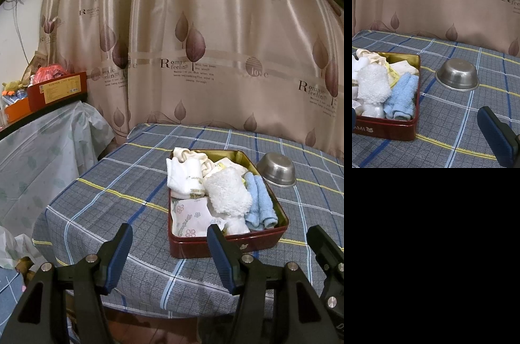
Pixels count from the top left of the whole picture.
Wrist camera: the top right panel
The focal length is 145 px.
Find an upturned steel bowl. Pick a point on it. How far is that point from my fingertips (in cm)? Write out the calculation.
Where the fingertips would meet: pixel (417, 105), depth: about 12.9 cm
Upturned steel bowl: pixel (457, 74), depth: about 35.3 cm
Ahead = object depth - fingertip depth = 35.3 - 12.9 = 22.4 cm
Right of the fingertips: about 10.2 cm
Down from the fingertips: about -1.3 cm
Total distance = sqrt(ahead^2 + right^2 + down^2) = sqrt(22.4^2 + 10.2^2 + (-1.3)^2) = 24.6 cm
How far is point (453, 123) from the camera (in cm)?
25.3
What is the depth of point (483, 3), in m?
0.493
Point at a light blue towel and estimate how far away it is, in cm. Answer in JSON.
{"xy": [402, 97], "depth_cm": 23.8}
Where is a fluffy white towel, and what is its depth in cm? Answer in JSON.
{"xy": [373, 83], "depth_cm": 24.1}
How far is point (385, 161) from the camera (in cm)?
17.6
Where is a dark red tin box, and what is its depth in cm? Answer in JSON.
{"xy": [392, 128], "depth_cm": 19.9}
